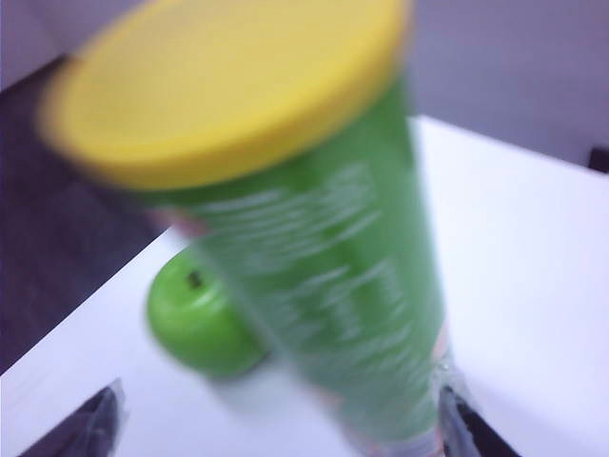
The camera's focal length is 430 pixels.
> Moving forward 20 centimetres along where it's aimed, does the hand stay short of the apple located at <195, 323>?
No.
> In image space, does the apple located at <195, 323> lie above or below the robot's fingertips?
Above.
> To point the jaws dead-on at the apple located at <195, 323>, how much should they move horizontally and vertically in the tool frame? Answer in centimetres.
left: 5.4 and down: 8.2
